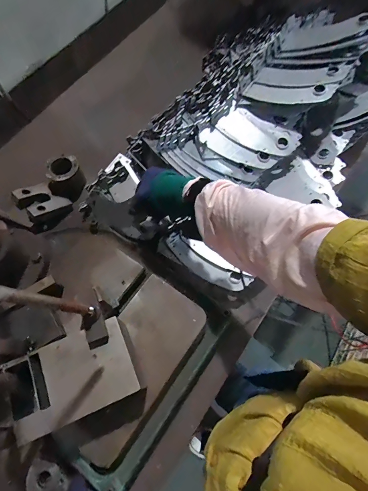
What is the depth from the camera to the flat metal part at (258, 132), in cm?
63.8
